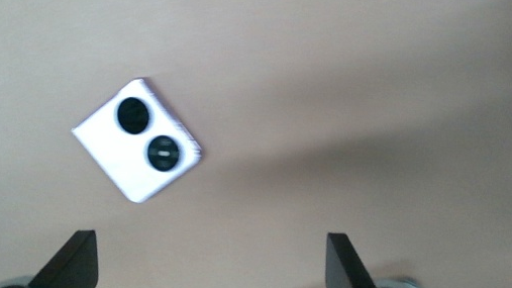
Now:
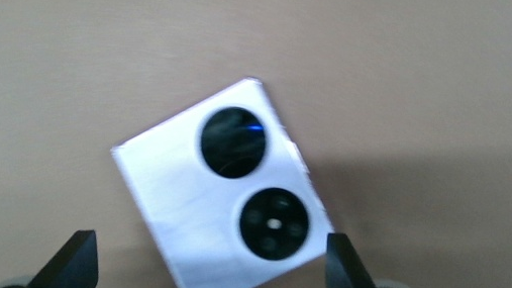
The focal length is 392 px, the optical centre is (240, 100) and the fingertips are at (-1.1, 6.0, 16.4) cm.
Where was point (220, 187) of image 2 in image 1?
[133, 139]
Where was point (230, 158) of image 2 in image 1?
[135, 123]
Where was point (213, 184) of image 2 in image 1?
[129, 138]
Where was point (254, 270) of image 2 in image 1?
[159, 178]
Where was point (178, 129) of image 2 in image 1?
[102, 114]
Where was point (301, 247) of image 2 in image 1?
[178, 161]
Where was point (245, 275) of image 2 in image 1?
[156, 181]
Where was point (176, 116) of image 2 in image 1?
[99, 107]
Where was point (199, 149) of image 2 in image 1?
[117, 121]
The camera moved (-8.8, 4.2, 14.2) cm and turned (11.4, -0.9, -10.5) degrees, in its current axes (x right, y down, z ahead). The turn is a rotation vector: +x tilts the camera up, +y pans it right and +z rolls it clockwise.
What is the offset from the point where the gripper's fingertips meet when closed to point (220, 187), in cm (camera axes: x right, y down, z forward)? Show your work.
Same point in image 1: (133, 139)
Lens distortion: small
With the camera's turn undone = (133, 139) rotated by (-11.4, 0.9, 10.5) degrees = (123, 199)
Parallax in x = 123 - 220 = -97 px
Pixels from centre = 123 - 240 = -117 px
Depth = (focal length * move right - pixels from centre * move ahead) / parallax = (392 * (-8.8) - (-117) * 14.2) / (-97) = (-3449.6 - (-1661.4)) / (-97) = -1788.2 / (-97) = 18.4 cm
Right of the camera = (x - centre x) * depth / focal length = (220 - 240) * 18.4 / 392 = -0.9 cm
Down from the camera = (y - centre y) * depth / focal length = (187 - 100) * 18.4 / 392 = 4.1 cm
Offset = (right, down, depth) - fingertips = (-0.9, 4.1, 18.4) - (-1.1, 6.0, 16.4) = (0.2, -1.9, 2.0) cm
If I closed now, would that point be between the fingertips? no
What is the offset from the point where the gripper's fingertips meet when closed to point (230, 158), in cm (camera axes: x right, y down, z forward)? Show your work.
Same point in image 1: (135, 123)
Lens distortion: small
With the camera's turn undone = (135, 123) rotated by (-11.4, 0.9, 10.5) degrees = (129, 183)
Parallax in x = 129 - 230 = -101 px
Pixels from centre = 129 - 240 = -111 px
Depth = (focal length * move right - pixels from centre * move ahead) / parallax = (392 * (-8.8) - (-111) * 14.2) / (-101) = (-3449.6 - (-1576.2)) / (-101) = -1873.4 / (-101) = 18.5 cm
Right of the camera = (x - centre x) * depth / focal length = (230 - 240) * 18.5 / 392 = -0.5 cm
Down from the camera = (y - centre y) * depth / focal length = (158 - 100) * 18.5 / 392 = 2.7 cm
Offset = (right, down, depth) - fingertips = (-0.5, 2.7, 18.5) - (-1.1, 6.0, 16.4) = (0.6, -3.3, 2.1) cm
If I closed now, would that point be between the fingertips? no
